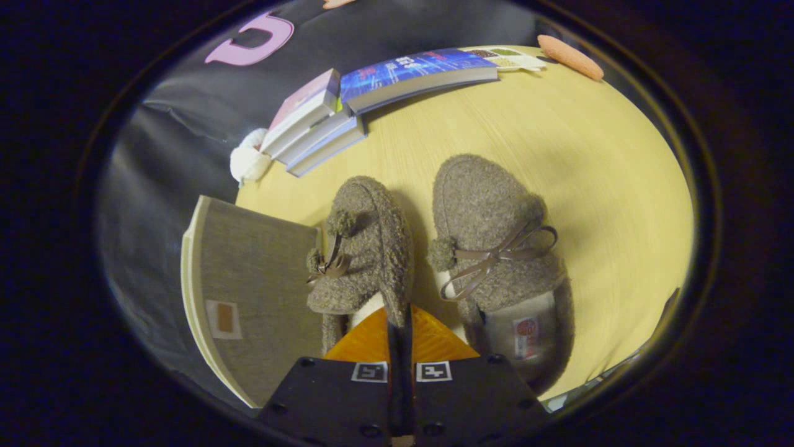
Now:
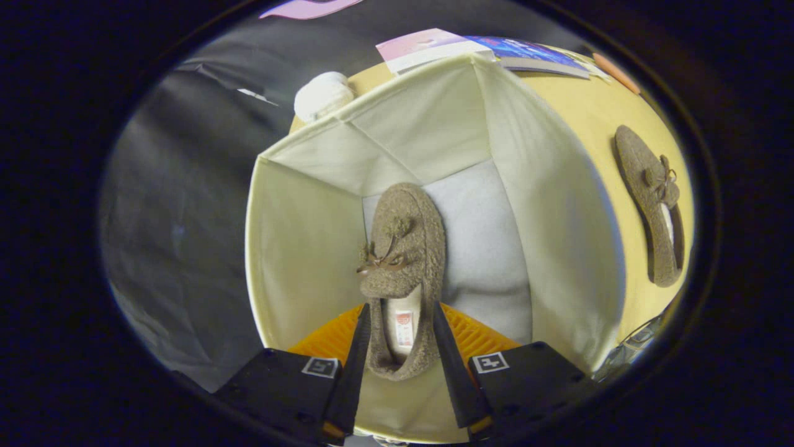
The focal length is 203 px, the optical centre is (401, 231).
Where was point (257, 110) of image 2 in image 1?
[222, 156]
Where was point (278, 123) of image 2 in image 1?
hidden
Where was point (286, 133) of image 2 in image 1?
hidden
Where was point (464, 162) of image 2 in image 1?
hidden
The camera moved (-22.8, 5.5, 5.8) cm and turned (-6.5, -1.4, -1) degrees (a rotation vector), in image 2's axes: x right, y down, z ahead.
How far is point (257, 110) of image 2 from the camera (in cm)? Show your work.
Same point in image 1: (222, 156)
Lens distortion: too large to triangulate
Depth ≈ 44.2 cm
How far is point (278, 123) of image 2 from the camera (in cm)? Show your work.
Same point in image 1: hidden, so can't triangulate
Depth ≈ 53.5 cm
